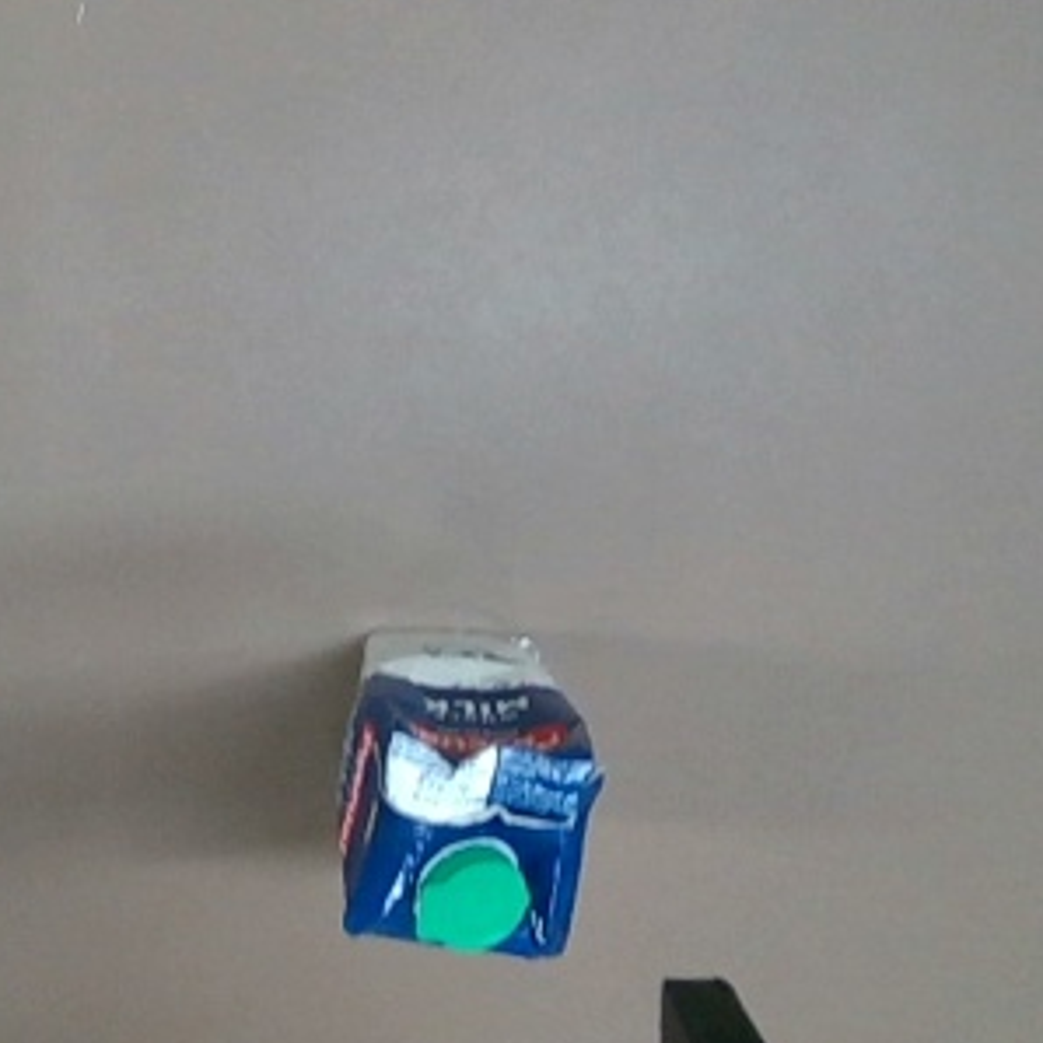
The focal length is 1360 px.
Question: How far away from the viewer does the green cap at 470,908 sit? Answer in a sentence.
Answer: The camera sees the green cap at 470,908 at a depth of 0.398 m.

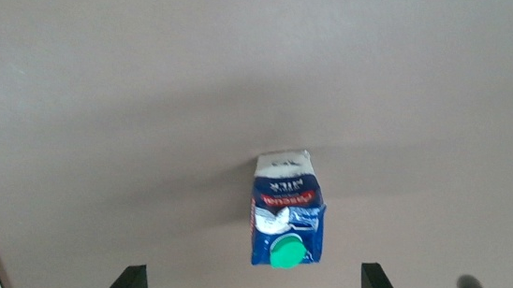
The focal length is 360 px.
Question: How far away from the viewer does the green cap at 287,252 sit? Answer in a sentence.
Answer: The camera sees the green cap at 287,252 at a depth of 0.342 m.

